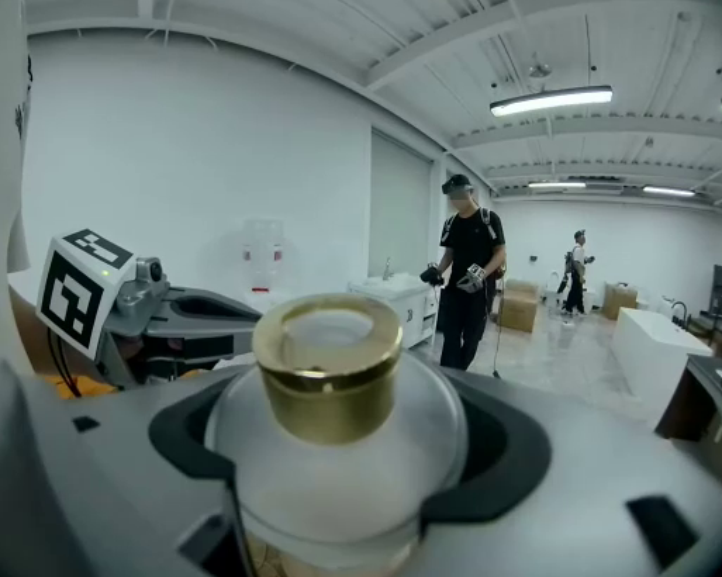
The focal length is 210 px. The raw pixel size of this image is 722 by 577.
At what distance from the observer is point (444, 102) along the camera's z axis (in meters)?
1.939

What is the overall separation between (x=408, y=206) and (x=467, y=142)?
1.524 meters

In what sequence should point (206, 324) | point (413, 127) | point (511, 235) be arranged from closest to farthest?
point (206, 324)
point (413, 127)
point (511, 235)

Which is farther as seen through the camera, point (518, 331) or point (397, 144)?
point (518, 331)

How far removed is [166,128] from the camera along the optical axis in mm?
836

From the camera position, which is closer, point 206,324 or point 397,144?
point 206,324

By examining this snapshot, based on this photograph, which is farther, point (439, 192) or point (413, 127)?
point (439, 192)

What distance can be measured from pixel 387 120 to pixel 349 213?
139.5cm

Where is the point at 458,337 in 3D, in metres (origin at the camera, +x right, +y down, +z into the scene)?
(0.813, 0.415, 1.719)

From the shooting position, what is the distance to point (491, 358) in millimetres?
2325

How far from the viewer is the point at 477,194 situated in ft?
14.199

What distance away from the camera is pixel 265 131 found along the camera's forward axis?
4.255ft

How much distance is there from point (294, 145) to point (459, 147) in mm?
2775

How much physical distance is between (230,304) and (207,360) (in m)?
0.060

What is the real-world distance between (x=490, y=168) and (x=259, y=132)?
15.822ft

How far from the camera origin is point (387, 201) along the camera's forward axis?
2.521m

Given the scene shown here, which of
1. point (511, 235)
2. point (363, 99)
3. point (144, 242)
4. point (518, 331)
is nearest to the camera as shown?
point (144, 242)

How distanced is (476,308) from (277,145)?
2.028 m

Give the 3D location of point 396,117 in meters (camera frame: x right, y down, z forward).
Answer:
(0.500, -2.186, 2.231)

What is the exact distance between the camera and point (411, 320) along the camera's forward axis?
2.170 m

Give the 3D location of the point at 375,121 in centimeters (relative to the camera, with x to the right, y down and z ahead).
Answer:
(19.7, -190.1, 201.1)

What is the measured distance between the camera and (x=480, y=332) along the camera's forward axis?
1.613 meters

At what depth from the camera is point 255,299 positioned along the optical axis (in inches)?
50.01
